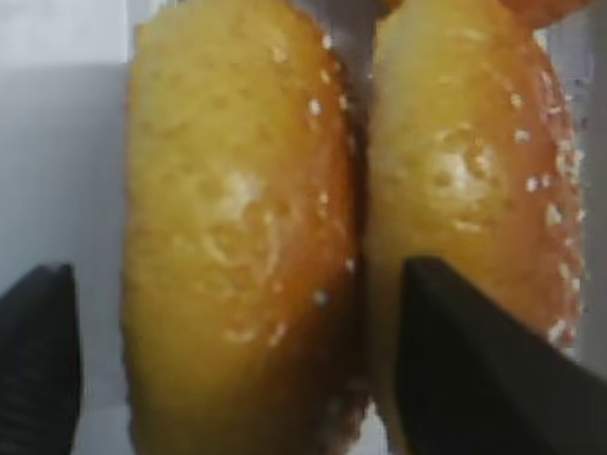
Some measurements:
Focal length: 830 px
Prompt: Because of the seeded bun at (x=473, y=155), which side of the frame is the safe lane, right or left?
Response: Left.

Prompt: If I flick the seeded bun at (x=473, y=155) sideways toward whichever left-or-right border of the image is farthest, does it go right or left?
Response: Left.

